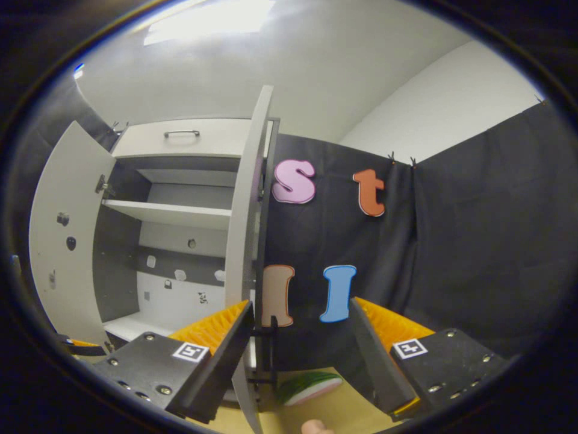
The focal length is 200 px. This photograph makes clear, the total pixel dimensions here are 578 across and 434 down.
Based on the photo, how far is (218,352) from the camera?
71 millimetres

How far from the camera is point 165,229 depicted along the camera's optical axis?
651mm

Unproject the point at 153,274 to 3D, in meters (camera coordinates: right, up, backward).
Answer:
(-0.542, -0.251, -0.597)

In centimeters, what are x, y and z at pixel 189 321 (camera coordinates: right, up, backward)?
(-39.2, -45.4, -57.7)

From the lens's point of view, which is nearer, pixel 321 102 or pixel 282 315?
pixel 282 315

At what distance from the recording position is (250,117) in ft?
1.64

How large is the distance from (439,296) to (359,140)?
165.5 centimetres

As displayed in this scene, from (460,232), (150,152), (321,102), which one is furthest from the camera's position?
(321,102)

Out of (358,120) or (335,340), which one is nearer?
(335,340)

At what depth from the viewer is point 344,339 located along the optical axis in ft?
2.31

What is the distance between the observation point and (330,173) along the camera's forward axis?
880 mm

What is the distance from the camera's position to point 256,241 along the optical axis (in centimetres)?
39.3

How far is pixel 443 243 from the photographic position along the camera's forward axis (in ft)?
2.11

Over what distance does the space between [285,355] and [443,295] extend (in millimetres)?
748

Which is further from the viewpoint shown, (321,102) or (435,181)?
(321,102)

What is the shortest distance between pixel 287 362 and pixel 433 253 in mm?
869

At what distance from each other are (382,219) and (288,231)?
0.45 metres

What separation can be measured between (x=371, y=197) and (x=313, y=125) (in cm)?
146.2

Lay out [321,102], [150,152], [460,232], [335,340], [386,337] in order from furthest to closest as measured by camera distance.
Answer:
[321,102]
[335,340]
[460,232]
[150,152]
[386,337]

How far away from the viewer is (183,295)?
603 mm

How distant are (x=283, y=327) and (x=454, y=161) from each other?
3.819 feet

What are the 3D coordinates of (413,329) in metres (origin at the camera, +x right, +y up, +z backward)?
(0.072, -0.074, -0.077)

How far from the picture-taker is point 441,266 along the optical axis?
0.62m
